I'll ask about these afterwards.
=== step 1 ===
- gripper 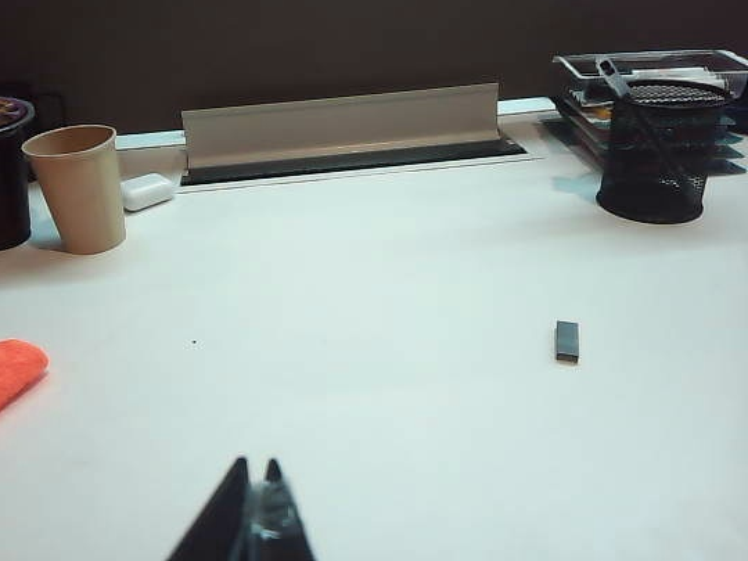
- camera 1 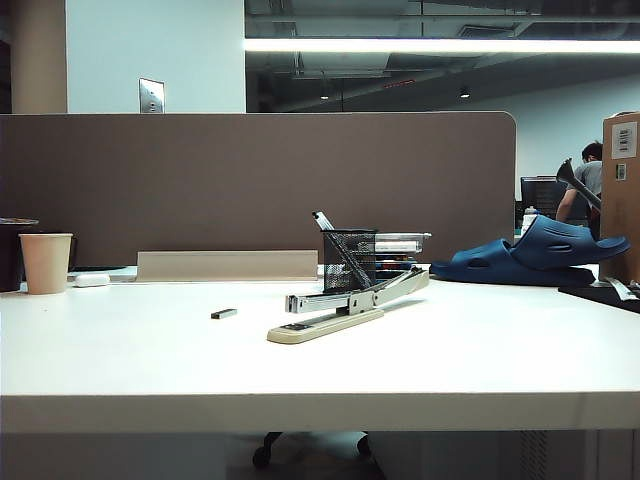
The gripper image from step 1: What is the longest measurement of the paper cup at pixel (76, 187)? 4.3 inches.
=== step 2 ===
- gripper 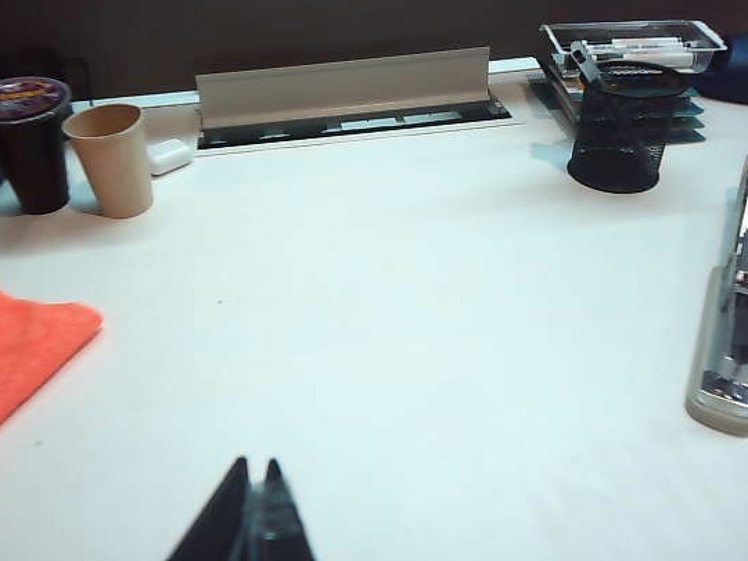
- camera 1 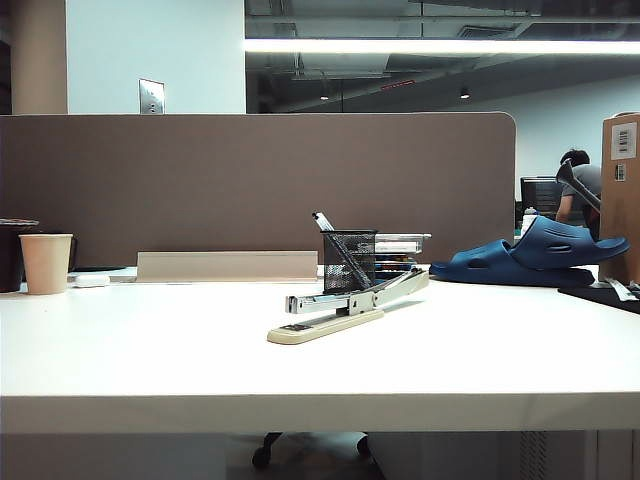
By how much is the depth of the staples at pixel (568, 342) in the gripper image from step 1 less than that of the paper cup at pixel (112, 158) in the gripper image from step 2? 7.6 inches.
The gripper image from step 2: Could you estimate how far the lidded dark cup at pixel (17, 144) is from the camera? 22.6 inches.
